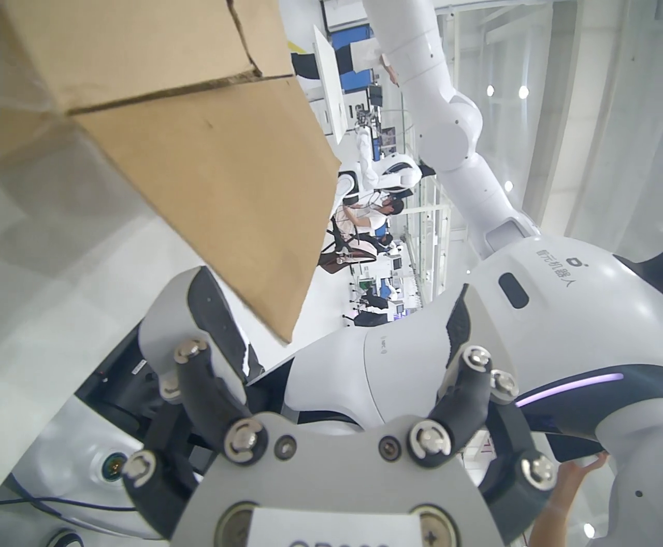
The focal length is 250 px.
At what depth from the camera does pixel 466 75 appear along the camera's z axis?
6672mm

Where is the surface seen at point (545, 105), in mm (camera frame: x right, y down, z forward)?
(4240, -3444, 4662)

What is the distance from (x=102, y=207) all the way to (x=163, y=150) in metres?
0.187

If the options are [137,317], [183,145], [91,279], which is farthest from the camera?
[137,317]

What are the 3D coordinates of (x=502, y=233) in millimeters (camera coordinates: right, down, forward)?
(342, -84, 507)

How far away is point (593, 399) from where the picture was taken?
26.1 centimetres

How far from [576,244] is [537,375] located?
21.1 cm

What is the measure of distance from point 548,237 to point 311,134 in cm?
39.7

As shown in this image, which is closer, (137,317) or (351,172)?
(137,317)

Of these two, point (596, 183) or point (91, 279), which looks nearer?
point (91, 279)

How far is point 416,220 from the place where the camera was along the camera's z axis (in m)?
7.337

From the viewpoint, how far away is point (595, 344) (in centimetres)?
25.5

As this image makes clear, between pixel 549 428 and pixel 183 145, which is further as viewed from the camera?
pixel 549 428

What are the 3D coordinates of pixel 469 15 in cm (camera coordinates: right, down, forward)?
(328.3, -649.0, 560.9)

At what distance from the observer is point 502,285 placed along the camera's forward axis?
371mm

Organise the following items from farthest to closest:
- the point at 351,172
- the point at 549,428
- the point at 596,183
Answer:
the point at 596,183 → the point at 351,172 → the point at 549,428

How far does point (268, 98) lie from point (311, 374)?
401mm

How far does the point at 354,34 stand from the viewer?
18.625ft

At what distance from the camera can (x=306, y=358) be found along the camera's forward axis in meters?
0.460

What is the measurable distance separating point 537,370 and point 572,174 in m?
6.301

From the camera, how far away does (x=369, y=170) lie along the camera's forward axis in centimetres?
179.1

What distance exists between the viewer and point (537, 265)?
33.5 cm
